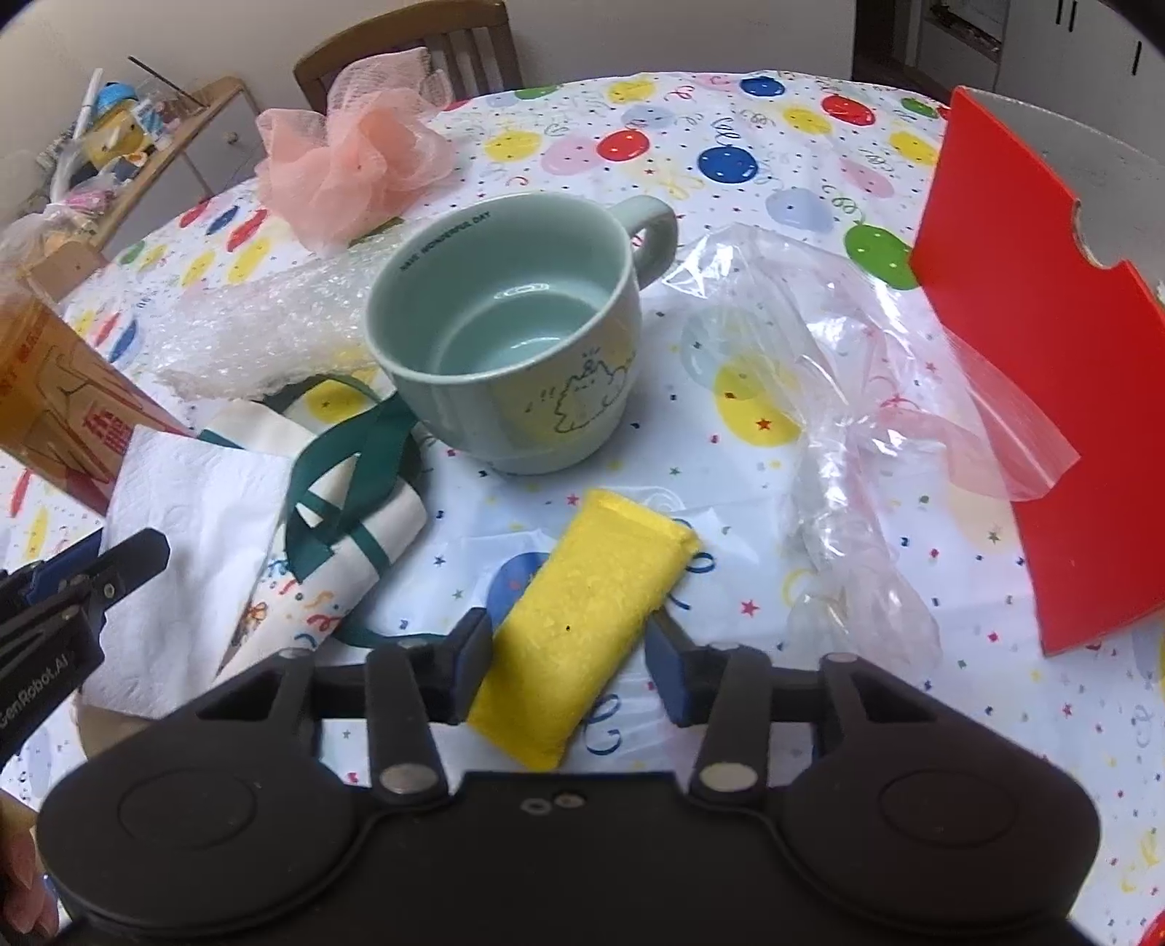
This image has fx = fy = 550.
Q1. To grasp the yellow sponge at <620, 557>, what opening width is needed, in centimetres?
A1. 3.5 cm.

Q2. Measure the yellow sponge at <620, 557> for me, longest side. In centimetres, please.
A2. 8.6 cm.

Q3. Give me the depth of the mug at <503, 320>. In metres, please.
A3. 0.206 m.

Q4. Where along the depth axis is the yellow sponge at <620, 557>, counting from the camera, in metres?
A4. 0.158 m.

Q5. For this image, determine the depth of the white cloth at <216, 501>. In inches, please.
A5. 7.5 in.

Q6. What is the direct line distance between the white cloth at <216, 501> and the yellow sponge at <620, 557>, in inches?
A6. 6.5 in.

